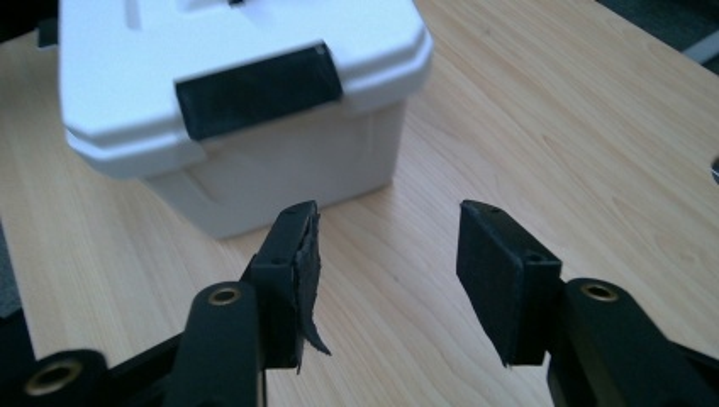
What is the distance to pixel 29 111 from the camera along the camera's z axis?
1.169 feet

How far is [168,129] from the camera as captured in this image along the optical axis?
0.552 feet

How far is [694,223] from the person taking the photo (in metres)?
0.277

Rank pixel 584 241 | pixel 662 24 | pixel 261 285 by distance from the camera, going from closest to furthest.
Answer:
pixel 261 285 < pixel 584 241 < pixel 662 24

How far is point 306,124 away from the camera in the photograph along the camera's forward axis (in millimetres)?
198

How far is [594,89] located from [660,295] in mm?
193

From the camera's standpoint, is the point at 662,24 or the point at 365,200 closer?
the point at 365,200

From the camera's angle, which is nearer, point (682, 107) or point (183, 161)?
point (183, 161)

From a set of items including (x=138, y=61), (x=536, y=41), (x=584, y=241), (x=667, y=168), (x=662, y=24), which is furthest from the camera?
(x=662, y=24)

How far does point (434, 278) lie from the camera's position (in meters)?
0.265

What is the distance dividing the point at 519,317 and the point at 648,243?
0.270 meters

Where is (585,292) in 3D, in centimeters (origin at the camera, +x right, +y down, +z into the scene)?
(4.2, 1.7, 6.8)

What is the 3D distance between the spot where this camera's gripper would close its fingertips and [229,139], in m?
0.111

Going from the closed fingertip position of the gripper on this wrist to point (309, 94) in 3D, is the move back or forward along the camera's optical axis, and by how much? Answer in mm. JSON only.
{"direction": "forward", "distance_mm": 53}

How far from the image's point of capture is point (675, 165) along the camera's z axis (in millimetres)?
301

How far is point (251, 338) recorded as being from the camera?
5.8 cm

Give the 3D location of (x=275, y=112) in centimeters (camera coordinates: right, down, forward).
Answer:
(-3.7, -4.0, 16.4)

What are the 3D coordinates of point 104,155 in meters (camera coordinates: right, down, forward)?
(-0.117, -0.022, 0.169)

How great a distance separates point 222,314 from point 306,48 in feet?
0.433

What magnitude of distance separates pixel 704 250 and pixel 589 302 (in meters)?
0.293

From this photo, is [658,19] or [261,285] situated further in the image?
[658,19]

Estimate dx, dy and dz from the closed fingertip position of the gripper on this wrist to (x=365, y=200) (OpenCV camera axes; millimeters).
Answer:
(-4, -8, 184)

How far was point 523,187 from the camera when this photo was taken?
29.7 cm

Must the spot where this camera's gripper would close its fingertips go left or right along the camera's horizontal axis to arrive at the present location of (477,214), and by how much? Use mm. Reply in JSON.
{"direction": "right", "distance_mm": 21}

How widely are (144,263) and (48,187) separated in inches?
4.95

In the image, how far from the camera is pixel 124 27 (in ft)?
0.619

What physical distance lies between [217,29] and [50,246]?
0.772 ft
